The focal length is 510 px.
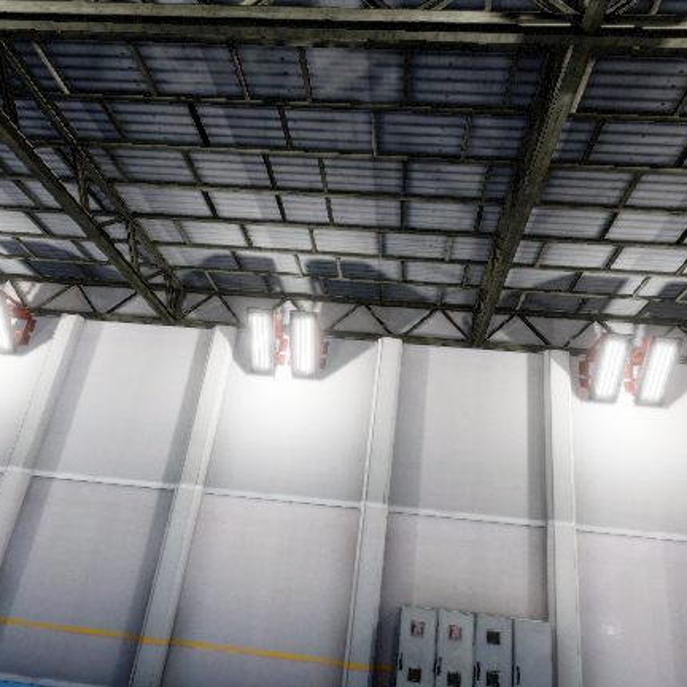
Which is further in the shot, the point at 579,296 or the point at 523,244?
the point at 579,296

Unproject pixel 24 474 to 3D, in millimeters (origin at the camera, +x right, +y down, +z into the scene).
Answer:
(-7101, 2983, 11606)

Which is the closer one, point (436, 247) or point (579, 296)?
point (436, 247)

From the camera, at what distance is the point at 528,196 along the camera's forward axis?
7419mm

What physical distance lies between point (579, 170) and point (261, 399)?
26.3 ft

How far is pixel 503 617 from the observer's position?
900 cm

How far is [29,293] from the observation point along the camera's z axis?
1403 cm

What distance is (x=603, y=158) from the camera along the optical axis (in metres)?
8.08

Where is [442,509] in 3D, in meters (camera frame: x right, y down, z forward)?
(2.15, 3.58, 10.55)

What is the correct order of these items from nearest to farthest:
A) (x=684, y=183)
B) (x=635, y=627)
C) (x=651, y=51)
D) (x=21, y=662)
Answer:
(x=651, y=51) < (x=684, y=183) < (x=635, y=627) < (x=21, y=662)

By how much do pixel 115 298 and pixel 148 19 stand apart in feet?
29.5

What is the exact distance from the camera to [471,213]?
9651 millimetres

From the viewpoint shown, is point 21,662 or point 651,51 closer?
point 651,51

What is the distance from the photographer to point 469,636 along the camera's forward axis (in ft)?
29.2

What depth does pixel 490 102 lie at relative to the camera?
7520 mm

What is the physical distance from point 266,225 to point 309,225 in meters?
0.90

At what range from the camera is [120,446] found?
1188cm

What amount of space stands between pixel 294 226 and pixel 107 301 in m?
6.12

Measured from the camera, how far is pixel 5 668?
10067 mm

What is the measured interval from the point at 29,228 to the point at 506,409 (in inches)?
456

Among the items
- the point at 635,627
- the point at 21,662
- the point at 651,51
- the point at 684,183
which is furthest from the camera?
the point at 21,662

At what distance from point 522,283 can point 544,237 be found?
1.75 m

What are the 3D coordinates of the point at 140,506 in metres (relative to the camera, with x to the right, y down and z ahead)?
(-4.43, 3.63, 11.22)
